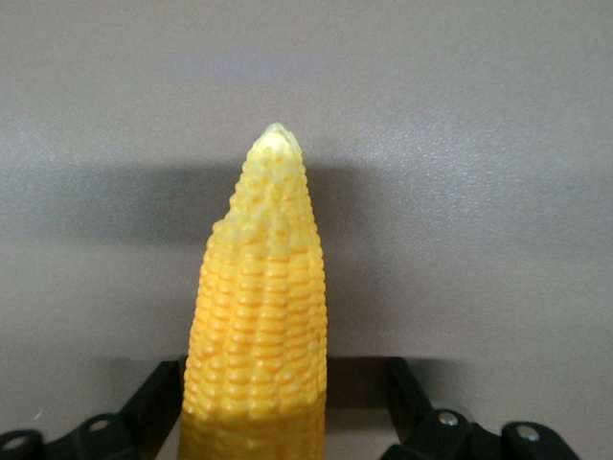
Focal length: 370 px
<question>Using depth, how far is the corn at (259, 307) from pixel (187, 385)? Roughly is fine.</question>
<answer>0.04 metres</answer>
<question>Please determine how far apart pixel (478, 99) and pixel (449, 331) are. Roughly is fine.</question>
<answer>0.09 metres</answer>
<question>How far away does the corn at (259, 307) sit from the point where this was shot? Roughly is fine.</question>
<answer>0.11 metres</answer>
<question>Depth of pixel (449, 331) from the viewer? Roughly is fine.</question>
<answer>0.14 metres</answer>
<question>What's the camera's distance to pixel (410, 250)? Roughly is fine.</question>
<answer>0.14 metres</answer>
